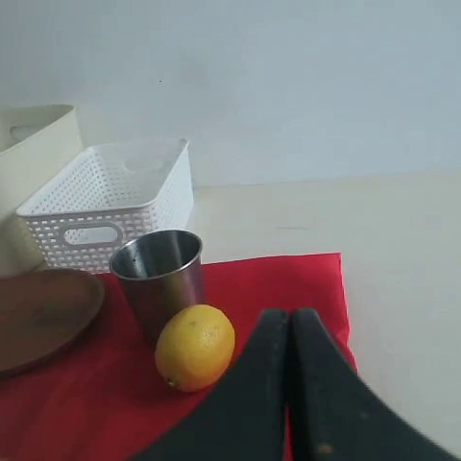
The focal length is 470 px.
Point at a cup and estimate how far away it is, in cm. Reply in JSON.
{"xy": [157, 266], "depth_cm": 44.2}
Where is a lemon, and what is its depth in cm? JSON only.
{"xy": [194, 350], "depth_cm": 34.1}
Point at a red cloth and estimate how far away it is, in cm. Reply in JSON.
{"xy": [96, 403], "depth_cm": 36.1}
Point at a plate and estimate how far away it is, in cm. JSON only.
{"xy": [36, 312], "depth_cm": 45.7}
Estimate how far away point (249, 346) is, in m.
0.095
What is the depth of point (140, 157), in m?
0.669
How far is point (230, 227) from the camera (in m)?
0.600
